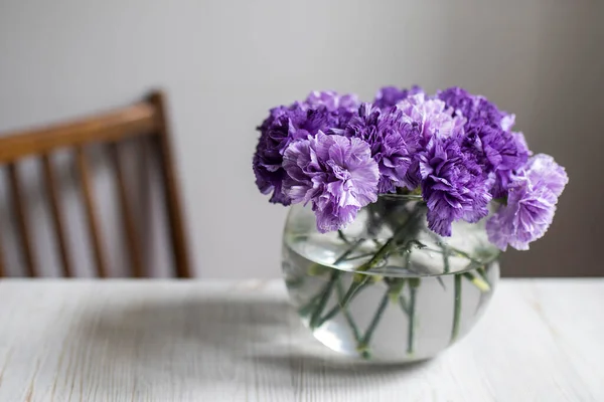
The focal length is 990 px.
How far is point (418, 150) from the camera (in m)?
0.621
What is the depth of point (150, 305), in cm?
81.2
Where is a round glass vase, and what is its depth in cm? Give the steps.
Location: (389, 279)
Edges: (284, 273), (493, 287)
Size in the image = √((493 − 284)² + (287 − 273)²) = 209 px
Real size ≈ 14.3 cm
Distance = focal length × real size / size in the image = 990 × 14.3 / 209 = 67.7 cm
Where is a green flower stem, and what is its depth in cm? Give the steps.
Location: (366, 266)
Edges: (313, 327), (421, 209)
Size in the image = √((421 − 313)² + (327 − 209)²) = 160 px
Real size ≈ 10.7 cm
Distance = focal length × real size / size in the image = 990 × 10.7 / 160 = 66.2 cm
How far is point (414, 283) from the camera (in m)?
0.663
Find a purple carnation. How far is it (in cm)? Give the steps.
Location: (283, 137)
Edges: (257, 185), (316, 101)
Size in the image = √((316 − 257)² + (185 − 101)²) = 103 px
Real size ≈ 6.7 cm
Distance = focal length × real size / size in the image = 990 × 6.7 / 103 = 64.4 cm
